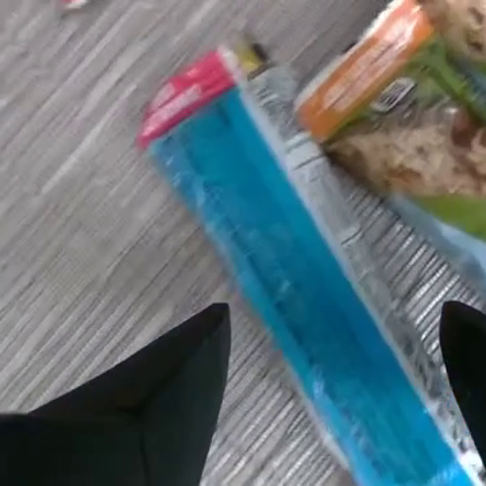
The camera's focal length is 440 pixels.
Compared with the jaws, is the bright blue bar at 288,311 on the left or the right? -> Left.
